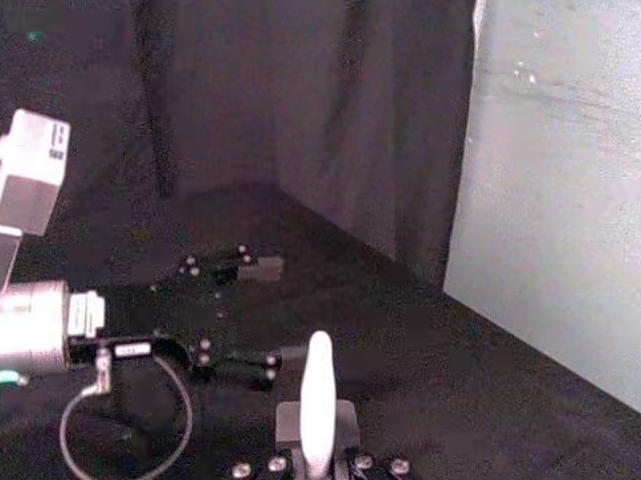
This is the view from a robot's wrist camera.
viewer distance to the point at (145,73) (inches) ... 27.3
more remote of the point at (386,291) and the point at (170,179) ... point at (170,179)
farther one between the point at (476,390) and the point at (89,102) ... point at (89,102)
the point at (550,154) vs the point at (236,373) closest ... point at (236,373)
